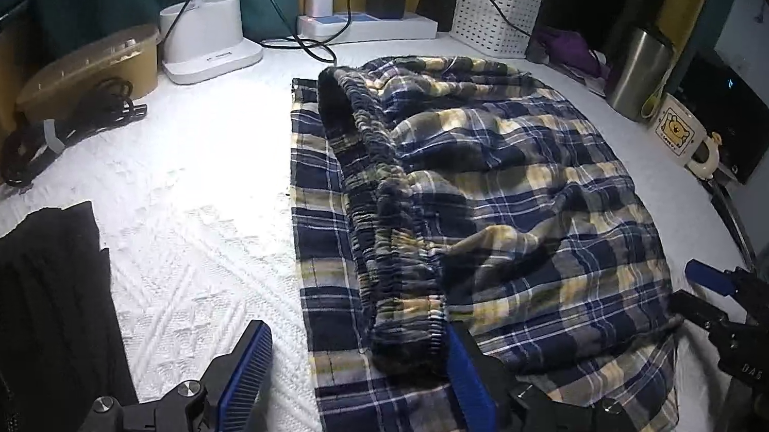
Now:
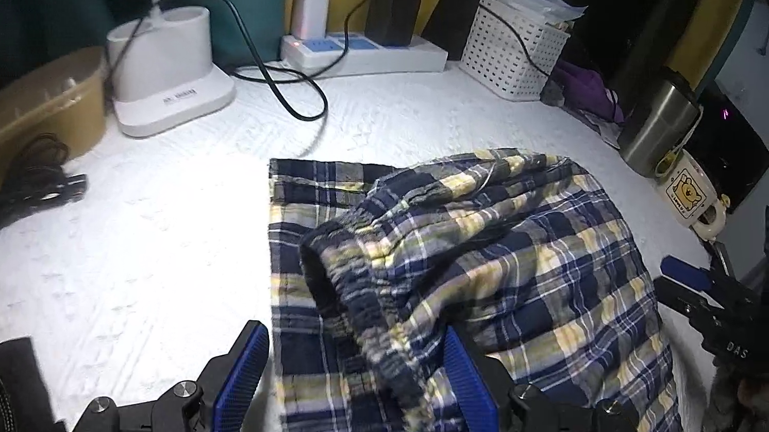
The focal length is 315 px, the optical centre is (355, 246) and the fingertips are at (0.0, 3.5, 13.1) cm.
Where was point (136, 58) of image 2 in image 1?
[184, 29]
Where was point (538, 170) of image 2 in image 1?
[500, 74]
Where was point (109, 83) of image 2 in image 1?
[161, 48]
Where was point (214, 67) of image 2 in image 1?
[244, 38]
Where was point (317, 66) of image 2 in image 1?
[327, 34]
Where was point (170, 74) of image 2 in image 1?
[211, 41]
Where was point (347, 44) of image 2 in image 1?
[350, 18]
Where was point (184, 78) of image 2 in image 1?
[221, 44]
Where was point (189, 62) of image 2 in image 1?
[225, 32]
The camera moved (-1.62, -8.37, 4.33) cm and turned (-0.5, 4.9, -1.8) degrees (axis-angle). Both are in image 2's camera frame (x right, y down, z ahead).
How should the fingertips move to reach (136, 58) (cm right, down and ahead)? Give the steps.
In image 1: (184, 29)
Lens distortion: too large to triangulate
Estimated depth ~ 16.7 cm
Right of the camera ~ -17.0 cm
Down from the camera ~ -14.5 cm
From the fingertips = (right, down, depth) - fingertips = (-17.0, -14.5, 16.7) - (0.0, 3.5, 13.1) = (-17.0, -18.0, 3.6) cm
Is that point where the fingertips would close? no
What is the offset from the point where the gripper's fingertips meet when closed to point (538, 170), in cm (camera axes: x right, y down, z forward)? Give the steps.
In image 1: (500, 74)
Lens distortion: too large to triangulate
Estimated depth ~ 15.7 cm
Right of the camera ~ 10.6 cm
Down from the camera ~ -4.4 cm
From the fingertips = (right, down, depth) - fingertips = (10.6, -4.4, 15.7) - (0.0, 3.5, 13.1) = (10.6, -7.9, 2.6) cm
Is that point where the fingertips would close? no
